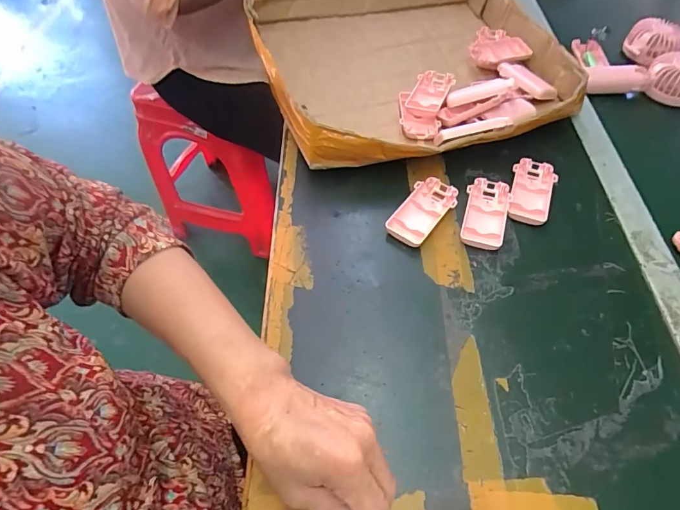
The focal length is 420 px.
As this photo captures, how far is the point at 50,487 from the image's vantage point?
8.73 inches

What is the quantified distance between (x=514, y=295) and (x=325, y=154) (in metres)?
0.257

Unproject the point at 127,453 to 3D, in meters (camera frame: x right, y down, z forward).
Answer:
(-0.125, 0.119, 0.266)

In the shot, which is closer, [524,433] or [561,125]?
[524,433]

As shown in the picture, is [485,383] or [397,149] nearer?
[485,383]

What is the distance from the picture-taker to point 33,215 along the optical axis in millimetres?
269

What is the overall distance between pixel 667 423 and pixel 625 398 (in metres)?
0.037

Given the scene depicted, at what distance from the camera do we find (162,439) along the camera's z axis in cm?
34.0

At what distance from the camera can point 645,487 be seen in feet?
1.014

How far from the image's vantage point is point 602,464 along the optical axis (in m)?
0.320

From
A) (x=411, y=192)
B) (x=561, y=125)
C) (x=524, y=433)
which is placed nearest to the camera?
(x=524, y=433)

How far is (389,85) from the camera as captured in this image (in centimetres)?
61.3

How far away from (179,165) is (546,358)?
147.7cm

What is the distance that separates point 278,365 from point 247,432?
50 millimetres

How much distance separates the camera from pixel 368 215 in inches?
19.04

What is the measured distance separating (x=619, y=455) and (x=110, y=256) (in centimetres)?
43.4

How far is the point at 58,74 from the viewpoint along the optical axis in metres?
2.059

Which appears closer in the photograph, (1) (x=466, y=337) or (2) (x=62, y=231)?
(2) (x=62, y=231)

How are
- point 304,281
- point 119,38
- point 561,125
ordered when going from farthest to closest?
point 119,38 > point 561,125 > point 304,281

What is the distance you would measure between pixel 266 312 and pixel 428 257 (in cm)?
17.6

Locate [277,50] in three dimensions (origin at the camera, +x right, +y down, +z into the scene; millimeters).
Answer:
(-89, -309, 657)

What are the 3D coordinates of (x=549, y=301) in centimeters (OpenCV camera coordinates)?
(21.6, 4.7, 40.7)

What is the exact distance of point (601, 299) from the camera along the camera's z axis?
1.343 ft
